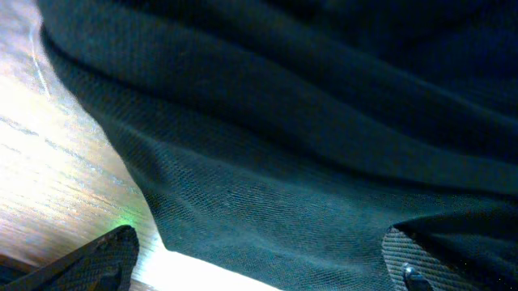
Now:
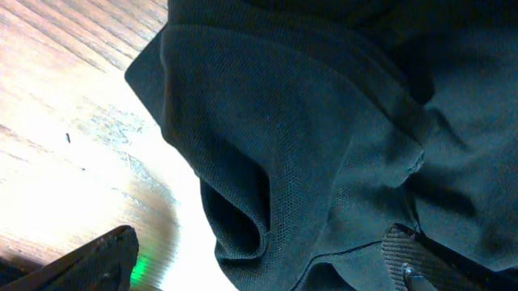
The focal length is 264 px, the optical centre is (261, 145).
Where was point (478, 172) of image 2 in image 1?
out of view
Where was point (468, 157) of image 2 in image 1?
out of view
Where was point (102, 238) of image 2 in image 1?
on the gripper
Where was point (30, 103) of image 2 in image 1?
out of view
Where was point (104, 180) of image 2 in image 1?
[6, 115]
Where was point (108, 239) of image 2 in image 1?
on the gripper
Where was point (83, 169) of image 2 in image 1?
out of view
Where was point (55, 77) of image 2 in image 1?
out of view
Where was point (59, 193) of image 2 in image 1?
out of view
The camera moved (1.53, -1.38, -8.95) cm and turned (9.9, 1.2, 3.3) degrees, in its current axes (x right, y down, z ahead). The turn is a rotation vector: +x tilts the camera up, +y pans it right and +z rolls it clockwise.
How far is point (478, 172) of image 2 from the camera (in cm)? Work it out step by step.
Same point in image 1: out of view, so can't triangulate
Estimated depth ≈ 14.3 cm
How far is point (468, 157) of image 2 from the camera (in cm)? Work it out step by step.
Same point in image 1: out of view, so can't triangulate
Estimated depth ≈ 14.1 cm
